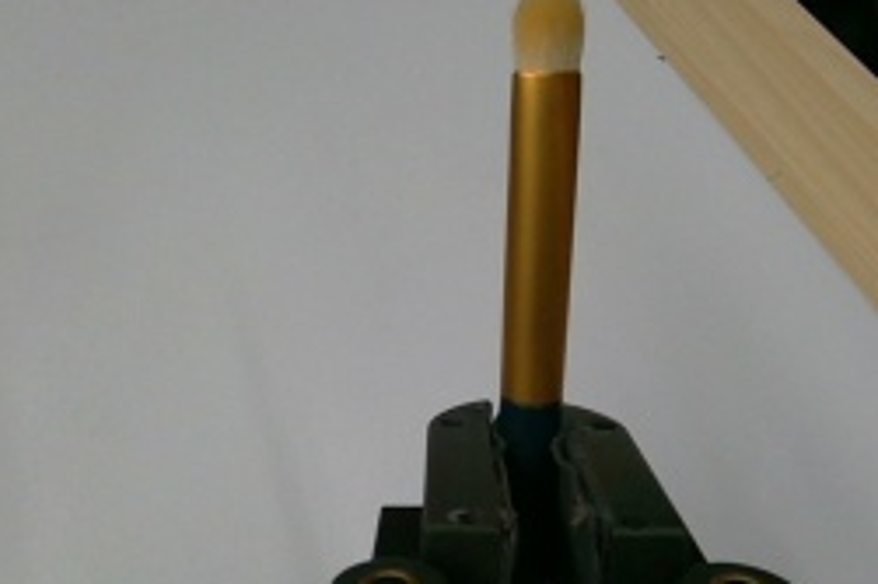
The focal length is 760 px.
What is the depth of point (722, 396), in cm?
26.0
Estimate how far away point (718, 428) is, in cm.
25.4
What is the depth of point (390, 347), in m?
0.278
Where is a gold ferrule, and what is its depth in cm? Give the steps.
Position in the image: (543, 92)
Edges: (532, 404), (547, 76)
Size in pixels = √((547 − 532)² + (404 − 76)²) = 328 px
Physical size ≈ 3.8 cm
Distance from the camera = focal length × physical size ÷ size in pixels = 760 × 3.8 ÷ 328 = 8.8 cm
